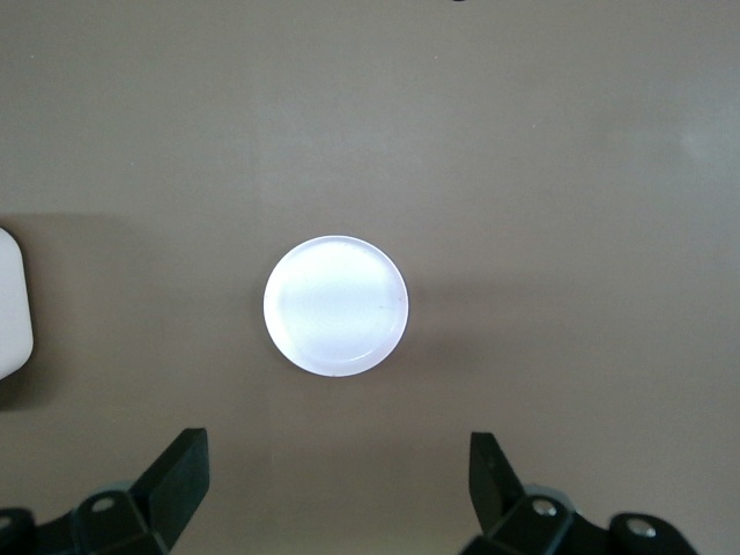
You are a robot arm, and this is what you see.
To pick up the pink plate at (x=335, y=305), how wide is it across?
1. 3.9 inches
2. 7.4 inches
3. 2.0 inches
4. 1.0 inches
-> 2. 7.4 inches
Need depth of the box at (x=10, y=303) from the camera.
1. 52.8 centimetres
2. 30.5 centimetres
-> 1. 52.8 centimetres
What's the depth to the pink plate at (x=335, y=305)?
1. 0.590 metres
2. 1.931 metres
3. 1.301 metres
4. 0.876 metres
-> 1. 0.590 metres
